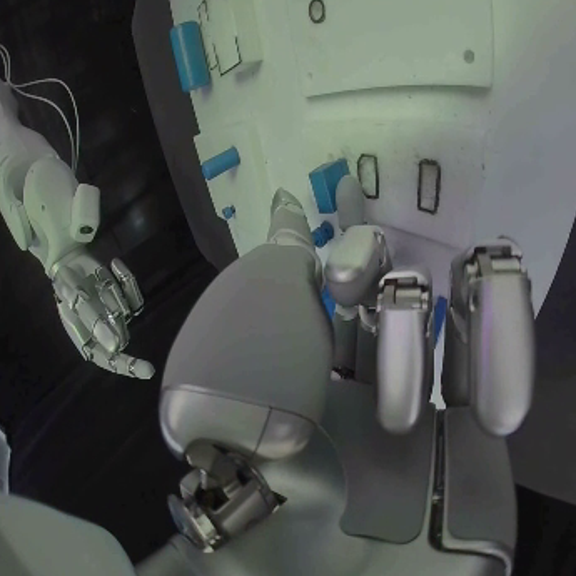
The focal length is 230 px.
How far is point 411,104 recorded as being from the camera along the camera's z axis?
8.7 cm

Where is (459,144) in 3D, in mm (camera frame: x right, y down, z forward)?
(79, -51, 75)

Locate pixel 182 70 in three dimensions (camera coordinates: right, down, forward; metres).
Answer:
(-0.117, -0.173, 0.178)

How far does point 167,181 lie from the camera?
40.11 inches

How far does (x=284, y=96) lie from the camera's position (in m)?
0.14

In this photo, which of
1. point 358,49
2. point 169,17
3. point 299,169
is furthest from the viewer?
point 169,17

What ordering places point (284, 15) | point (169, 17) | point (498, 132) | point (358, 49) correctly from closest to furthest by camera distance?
point (498, 132)
point (358, 49)
point (284, 15)
point (169, 17)

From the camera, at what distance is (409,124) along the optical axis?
88 mm

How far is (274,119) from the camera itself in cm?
16.4

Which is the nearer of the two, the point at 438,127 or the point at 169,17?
the point at 438,127

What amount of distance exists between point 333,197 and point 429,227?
59mm

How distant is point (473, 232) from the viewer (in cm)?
9.3

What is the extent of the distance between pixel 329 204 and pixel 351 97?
0.05 metres

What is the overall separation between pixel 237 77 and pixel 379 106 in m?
0.14

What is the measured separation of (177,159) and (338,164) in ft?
1.45

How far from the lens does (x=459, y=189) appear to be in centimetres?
8.6

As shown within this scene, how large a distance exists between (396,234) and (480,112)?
8.0 centimetres

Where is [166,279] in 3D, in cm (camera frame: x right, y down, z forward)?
(-65.7, -1.9, 114.2)

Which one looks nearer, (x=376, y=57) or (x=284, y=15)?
(x=376, y=57)

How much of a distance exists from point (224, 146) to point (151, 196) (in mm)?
1019

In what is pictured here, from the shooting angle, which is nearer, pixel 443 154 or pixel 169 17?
pixel 443 154

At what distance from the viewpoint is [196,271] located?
1151 millimetres

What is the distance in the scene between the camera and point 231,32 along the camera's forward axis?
122 millimetres
